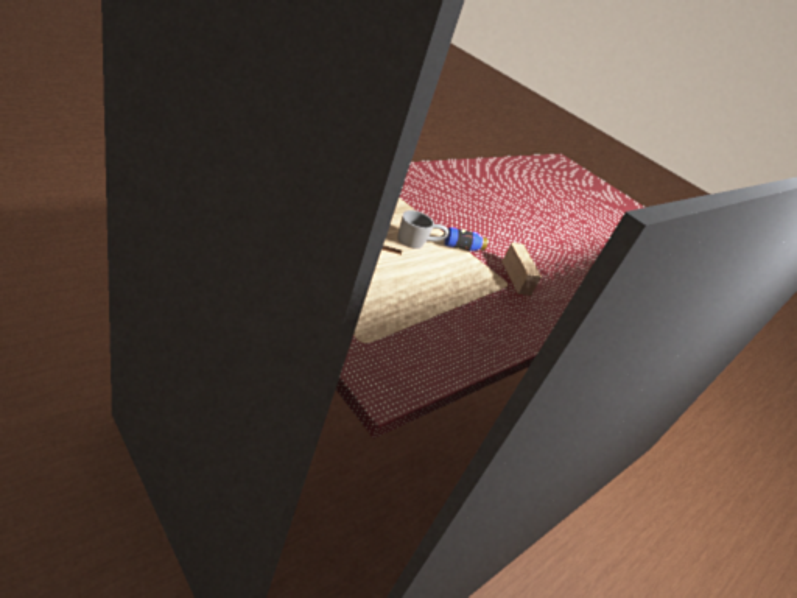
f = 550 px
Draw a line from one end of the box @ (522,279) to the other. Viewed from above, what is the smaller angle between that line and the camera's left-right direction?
82 degrees
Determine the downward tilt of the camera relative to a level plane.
35 degrees
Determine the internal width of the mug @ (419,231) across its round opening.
6.5 cm
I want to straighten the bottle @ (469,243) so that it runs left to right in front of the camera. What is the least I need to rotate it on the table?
6 degrees
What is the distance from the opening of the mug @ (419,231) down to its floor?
4.8 cm
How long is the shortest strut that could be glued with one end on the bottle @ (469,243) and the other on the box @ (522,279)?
4.7 cm
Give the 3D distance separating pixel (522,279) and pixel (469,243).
14.5 cm
